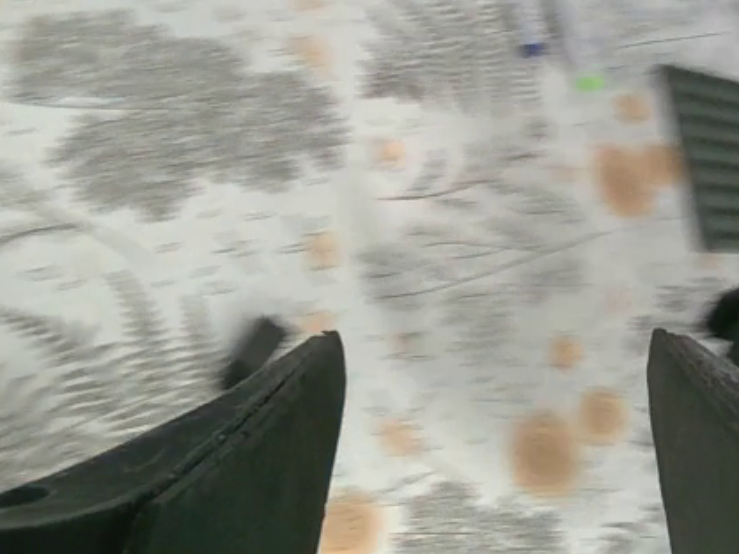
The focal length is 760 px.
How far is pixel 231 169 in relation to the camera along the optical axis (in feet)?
1.079

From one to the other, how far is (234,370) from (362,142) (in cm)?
12.2

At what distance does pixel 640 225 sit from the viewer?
0.428 meters

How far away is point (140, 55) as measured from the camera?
0.326m

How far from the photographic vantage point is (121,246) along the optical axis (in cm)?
30.2

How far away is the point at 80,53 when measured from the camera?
1.036 feet

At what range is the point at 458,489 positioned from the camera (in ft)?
1.092

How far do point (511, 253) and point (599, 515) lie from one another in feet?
0.446

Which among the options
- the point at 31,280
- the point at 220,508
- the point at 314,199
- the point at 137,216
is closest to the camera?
the point at 220,508

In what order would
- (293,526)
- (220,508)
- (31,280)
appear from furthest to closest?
(31,280) → (293,526) → (220,508)

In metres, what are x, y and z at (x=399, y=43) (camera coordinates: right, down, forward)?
(0.016, -0.118, 0.385)

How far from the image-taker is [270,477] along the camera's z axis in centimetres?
10.6

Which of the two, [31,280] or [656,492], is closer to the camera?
[31,280]

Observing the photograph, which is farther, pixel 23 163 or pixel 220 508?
pixel 23 163

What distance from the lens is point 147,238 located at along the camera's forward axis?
1.007ft

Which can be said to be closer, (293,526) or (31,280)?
(293,526)

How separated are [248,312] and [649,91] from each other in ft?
0.988

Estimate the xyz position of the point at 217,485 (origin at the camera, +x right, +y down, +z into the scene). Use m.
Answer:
(-0.016, 0.023, 0.088)

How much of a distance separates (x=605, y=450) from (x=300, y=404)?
292mm

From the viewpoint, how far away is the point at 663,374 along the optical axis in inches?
5.05

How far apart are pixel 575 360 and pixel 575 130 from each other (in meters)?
0.136

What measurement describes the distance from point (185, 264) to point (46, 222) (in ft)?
0.160

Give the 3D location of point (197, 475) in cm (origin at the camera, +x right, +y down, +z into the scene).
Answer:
(-1.7, 2.1, 8.4)
